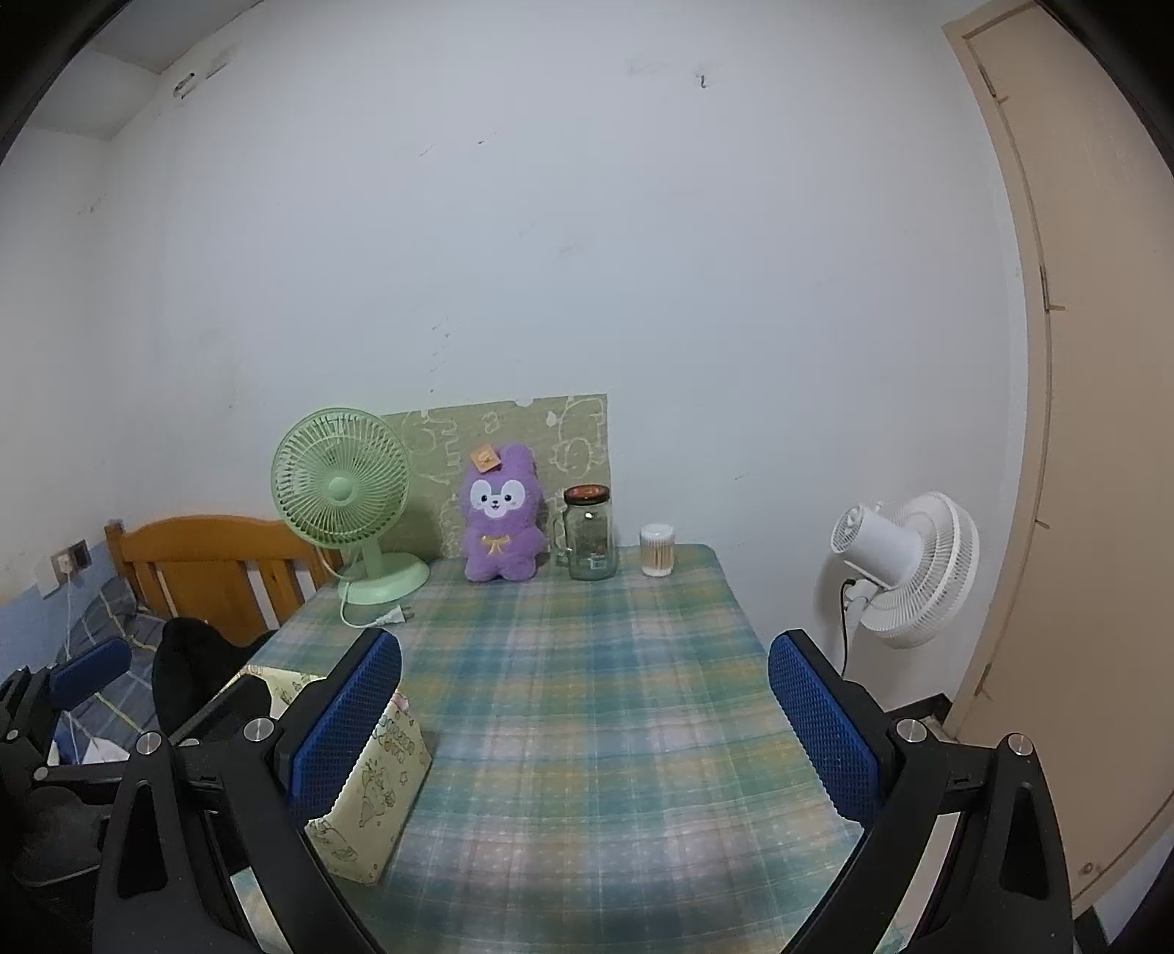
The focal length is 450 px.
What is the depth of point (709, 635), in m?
0.55
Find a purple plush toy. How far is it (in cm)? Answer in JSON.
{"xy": [503, 541], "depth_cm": 71.0}
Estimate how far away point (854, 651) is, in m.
0.93
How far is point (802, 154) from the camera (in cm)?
59.3
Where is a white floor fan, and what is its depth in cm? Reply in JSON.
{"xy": [915, 555], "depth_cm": 61.3}
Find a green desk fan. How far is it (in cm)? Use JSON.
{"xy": [340, 465], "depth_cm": 57.4}
